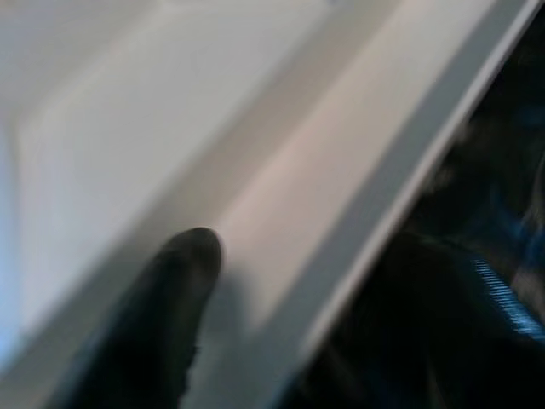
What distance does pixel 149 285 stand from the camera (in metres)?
0.067

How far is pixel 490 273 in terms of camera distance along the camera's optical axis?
7.5cm

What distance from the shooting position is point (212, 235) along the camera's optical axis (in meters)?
0.121

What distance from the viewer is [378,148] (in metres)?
0.139

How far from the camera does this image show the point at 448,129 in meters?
0.125

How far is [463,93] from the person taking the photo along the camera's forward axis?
0.445ft

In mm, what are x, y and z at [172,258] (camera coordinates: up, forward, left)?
(-12, 76, 23)

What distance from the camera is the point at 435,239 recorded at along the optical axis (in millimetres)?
90

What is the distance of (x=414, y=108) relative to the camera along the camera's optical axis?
0.140 meters

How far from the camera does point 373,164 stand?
0.136 metres
